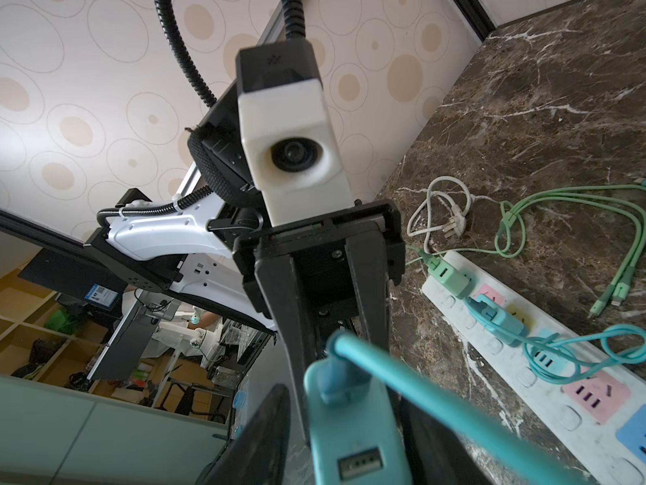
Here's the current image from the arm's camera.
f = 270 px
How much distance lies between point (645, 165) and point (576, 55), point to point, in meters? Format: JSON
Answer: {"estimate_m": 0.246}
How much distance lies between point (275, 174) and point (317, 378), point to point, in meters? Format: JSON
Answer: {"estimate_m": 0.080}
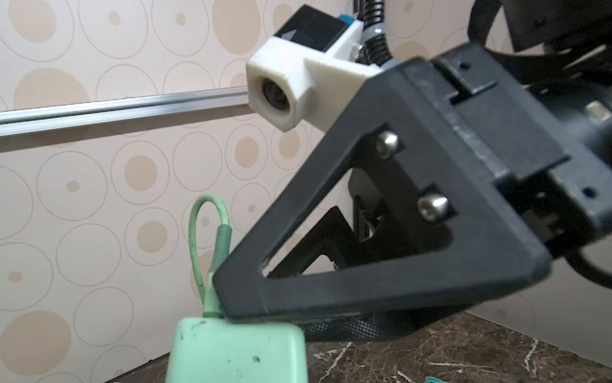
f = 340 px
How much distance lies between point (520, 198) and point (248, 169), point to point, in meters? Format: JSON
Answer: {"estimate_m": 0.631}
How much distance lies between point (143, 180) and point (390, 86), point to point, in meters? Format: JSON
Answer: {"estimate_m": 0.546}
